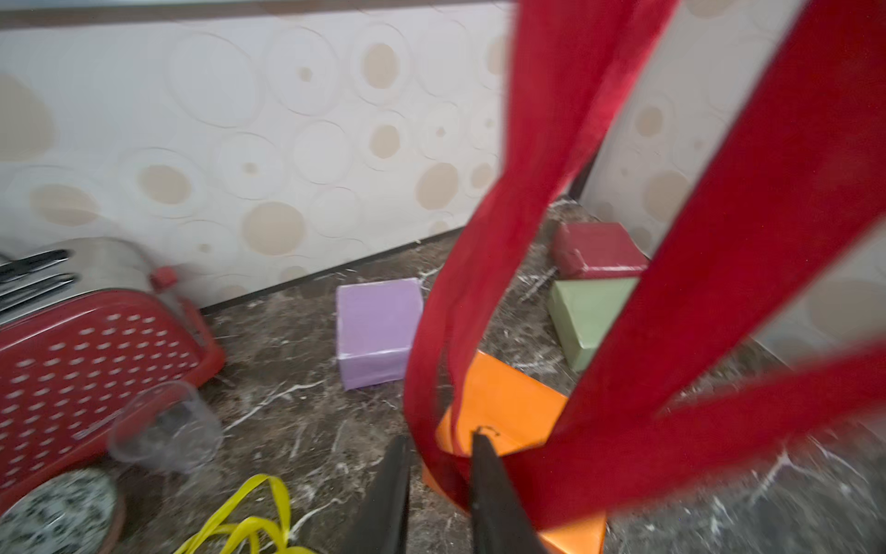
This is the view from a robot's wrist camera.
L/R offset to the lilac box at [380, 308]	left by 9 cm
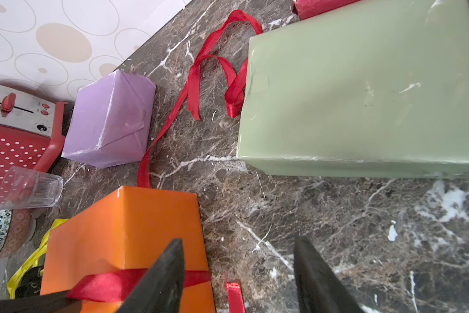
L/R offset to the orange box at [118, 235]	left by 10 cm
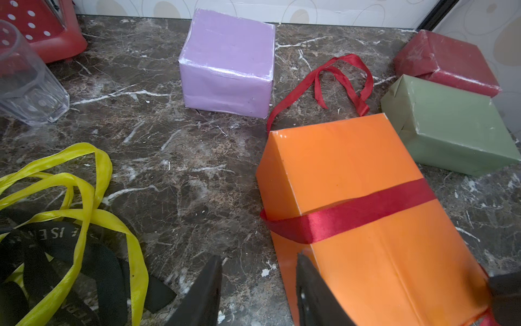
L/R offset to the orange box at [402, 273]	right by 11 cm
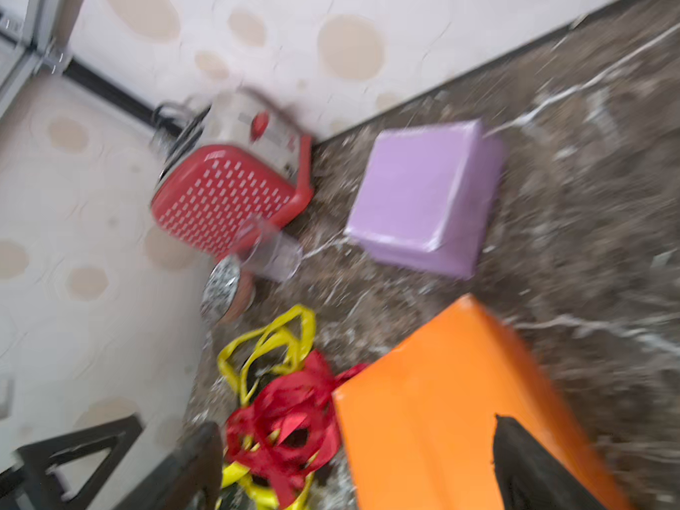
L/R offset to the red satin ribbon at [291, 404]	left by 9 cm
